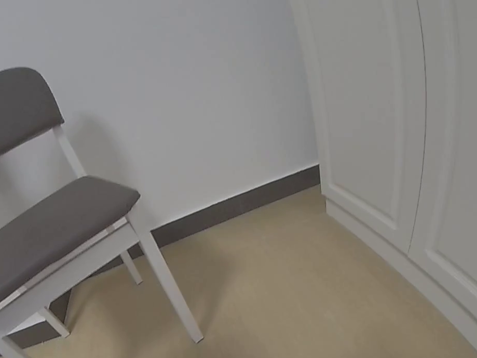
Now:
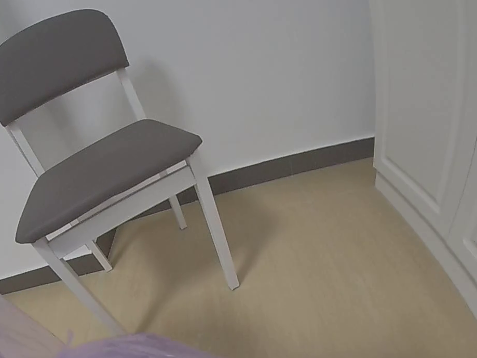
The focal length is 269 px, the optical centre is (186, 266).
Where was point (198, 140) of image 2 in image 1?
[135, 195]
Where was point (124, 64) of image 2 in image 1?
[59, 121]
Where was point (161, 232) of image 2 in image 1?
[117, 289]
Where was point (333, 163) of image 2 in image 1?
[281, 195]
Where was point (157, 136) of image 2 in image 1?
[94, 195]
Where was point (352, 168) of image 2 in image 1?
[301, 198]
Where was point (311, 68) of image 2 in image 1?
[247, 106]
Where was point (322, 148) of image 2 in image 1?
[268, 183]
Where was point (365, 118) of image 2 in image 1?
[307, 146]
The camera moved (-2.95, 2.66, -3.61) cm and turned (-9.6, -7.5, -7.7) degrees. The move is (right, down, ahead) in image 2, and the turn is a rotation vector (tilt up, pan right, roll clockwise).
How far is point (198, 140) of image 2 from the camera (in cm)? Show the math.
In image 1: (135, 195)
Lens distortion: too large to triangulate
Depth ≈ 47.0 cm
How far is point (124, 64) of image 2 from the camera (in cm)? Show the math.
In image 1: (59, 121)
Lens distortion: too large to triangulate
Depth ≈ 62.1 cm
